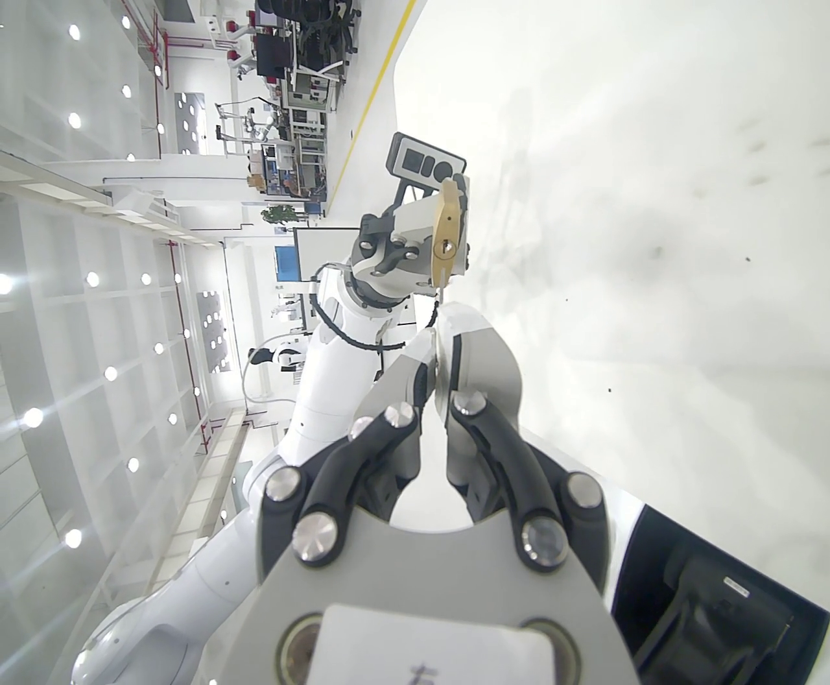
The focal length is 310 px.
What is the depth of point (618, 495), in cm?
24.8
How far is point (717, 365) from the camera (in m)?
0.169
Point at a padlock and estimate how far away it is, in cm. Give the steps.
Pixel: (446, 224)
Endpoints: (442, 288), (451, 178)
Size in pixels = sqrt((451 - 442)**2 + (288 - 178)**2) = 110 px
Real size ~ 5.7 cm
Depth = focal length * real size / size in pixels = 310 * 5.7 / 110 = 16.1 cm
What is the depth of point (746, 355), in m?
0.155
